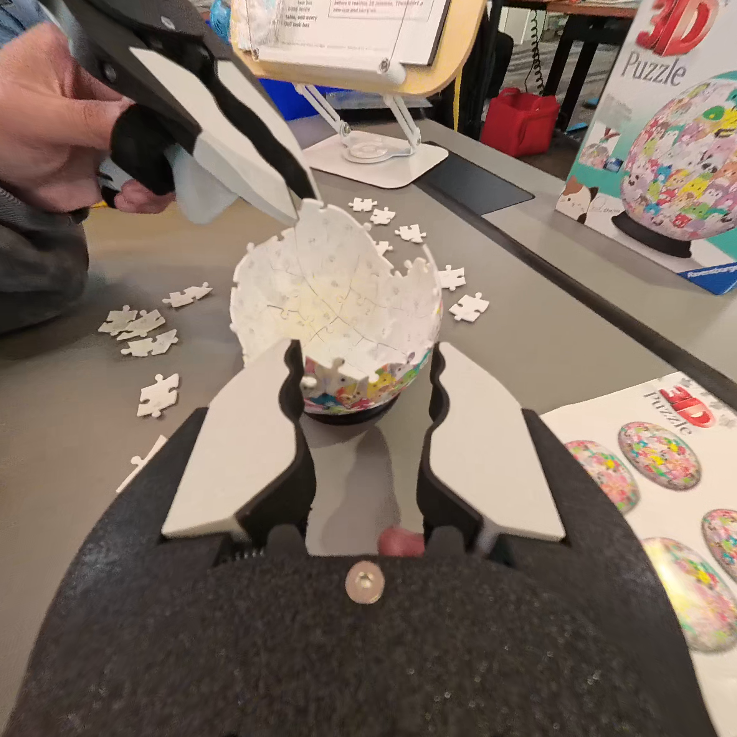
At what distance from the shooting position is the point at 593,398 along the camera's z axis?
0.224 m

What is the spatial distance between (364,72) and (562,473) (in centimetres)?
43.7

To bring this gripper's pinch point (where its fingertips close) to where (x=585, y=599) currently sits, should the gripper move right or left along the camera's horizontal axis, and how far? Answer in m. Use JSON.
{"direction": "right", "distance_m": 0.036}

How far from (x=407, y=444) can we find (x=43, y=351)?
0.331 metres

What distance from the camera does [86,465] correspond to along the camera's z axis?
21.0cm

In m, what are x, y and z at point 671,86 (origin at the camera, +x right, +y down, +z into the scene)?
(0.251, -0.233, 0.256)

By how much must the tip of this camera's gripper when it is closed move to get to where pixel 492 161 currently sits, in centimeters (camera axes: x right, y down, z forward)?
(19.4, -31.5, 34.1)

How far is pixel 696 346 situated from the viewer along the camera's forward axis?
247mm

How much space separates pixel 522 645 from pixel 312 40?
0.540m

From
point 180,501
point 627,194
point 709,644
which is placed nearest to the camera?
point 180,501

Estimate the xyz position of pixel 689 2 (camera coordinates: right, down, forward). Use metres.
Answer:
(0.239, -0.273, 0.231)

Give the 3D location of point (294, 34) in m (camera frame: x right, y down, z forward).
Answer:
(-0.089, -0.403, 0.373)

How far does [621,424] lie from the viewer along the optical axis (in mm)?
210

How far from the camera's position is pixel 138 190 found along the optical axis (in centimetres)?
20.0

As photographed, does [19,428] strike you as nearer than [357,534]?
No

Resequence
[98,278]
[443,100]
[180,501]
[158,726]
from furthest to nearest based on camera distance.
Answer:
[443,100] → [98,278] → [180,501] → [158,726]

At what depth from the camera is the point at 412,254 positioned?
342 millimetres

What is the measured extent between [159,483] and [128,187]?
222 millimetres

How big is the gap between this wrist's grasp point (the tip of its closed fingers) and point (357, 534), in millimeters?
111

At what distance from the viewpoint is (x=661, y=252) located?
0.305 m

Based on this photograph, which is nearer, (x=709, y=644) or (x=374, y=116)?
(x=709, y=644)

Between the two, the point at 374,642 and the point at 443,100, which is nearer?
the point at 374,642

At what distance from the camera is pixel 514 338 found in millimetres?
261

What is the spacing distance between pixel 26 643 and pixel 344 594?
222 mm

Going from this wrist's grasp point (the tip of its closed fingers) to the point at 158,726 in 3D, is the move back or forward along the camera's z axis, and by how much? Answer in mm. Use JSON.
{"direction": "back", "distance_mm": 107}

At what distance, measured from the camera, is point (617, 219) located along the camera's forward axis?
328 mm

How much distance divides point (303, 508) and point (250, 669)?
0.037 metres
